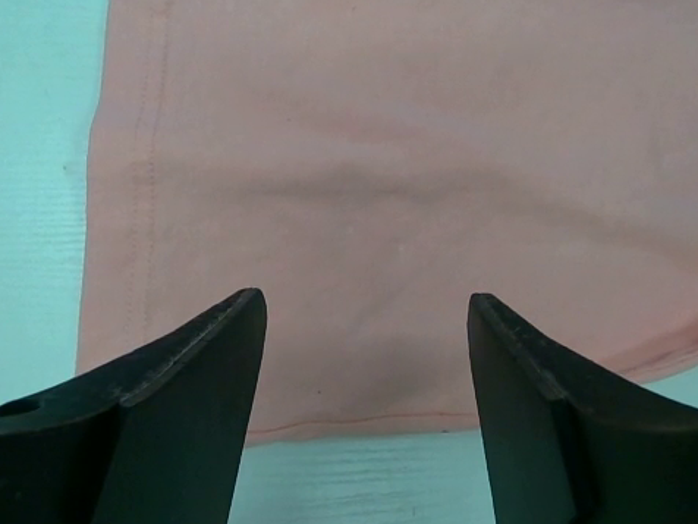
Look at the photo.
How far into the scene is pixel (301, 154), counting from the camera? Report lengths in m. About 0.238 m.
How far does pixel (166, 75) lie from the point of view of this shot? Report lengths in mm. About 236 mm.
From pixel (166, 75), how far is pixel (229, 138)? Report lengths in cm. About 3.6 cm.
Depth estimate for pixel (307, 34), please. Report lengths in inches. About 9.6 in.
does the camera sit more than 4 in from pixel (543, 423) No.
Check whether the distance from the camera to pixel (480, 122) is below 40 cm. Yes.
